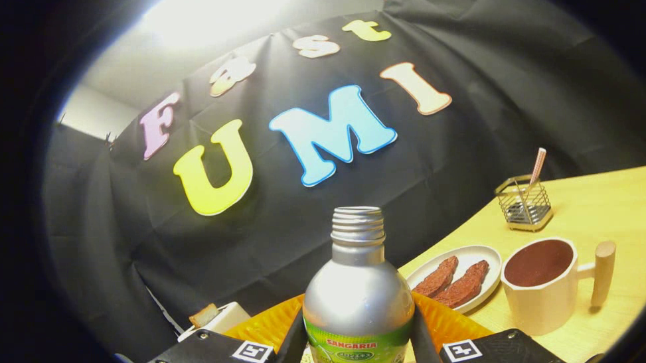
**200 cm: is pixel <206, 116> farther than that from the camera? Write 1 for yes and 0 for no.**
0

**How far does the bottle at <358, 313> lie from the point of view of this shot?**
8.0 cm

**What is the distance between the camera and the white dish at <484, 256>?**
29.1 cm

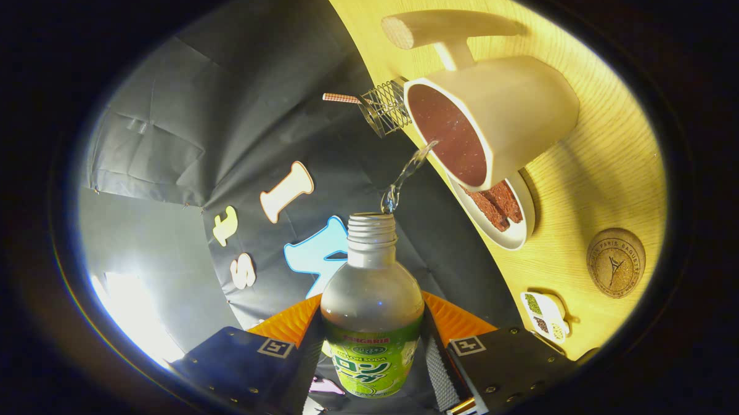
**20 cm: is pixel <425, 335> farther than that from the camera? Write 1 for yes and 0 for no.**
0

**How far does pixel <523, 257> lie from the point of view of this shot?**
28.6 cm

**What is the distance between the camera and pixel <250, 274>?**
74.0 cm

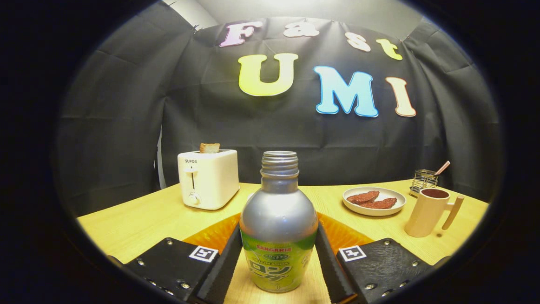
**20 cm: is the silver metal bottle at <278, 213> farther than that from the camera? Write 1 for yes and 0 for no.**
0

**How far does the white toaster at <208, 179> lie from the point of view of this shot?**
34.7 cm

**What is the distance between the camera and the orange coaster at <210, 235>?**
9.4 cm

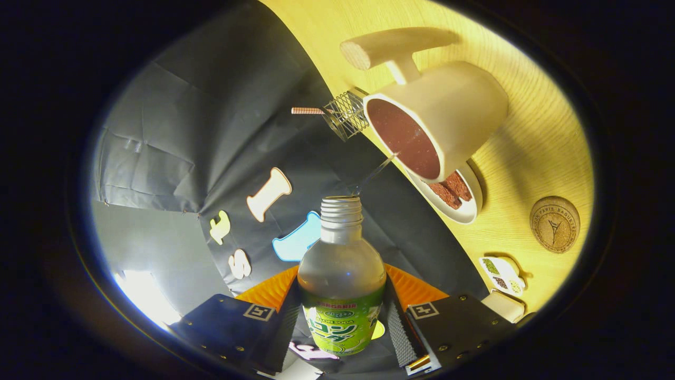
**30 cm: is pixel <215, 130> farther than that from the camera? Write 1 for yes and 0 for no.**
1

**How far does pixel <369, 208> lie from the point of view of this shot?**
57.8 cm

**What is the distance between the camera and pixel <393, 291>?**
9.2 cm

